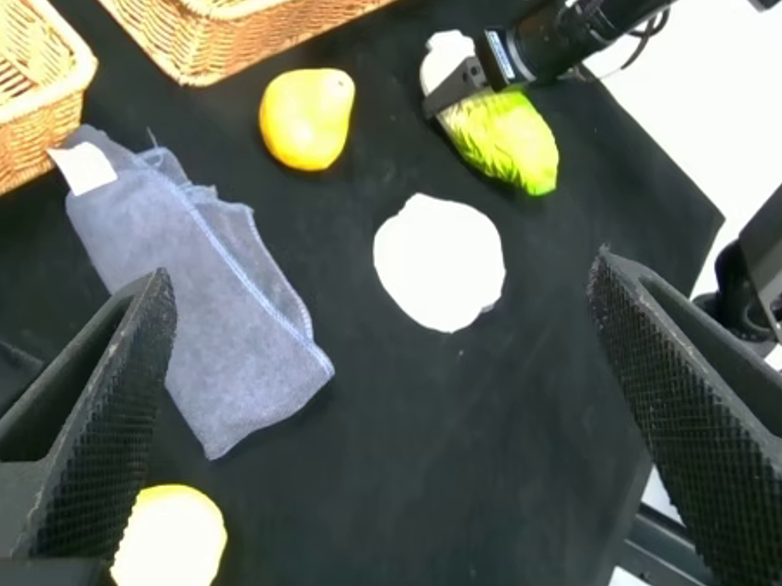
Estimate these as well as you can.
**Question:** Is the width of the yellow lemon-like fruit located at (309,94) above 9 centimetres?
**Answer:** No.

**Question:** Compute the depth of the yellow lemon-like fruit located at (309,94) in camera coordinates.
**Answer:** 39.8 centimetres.

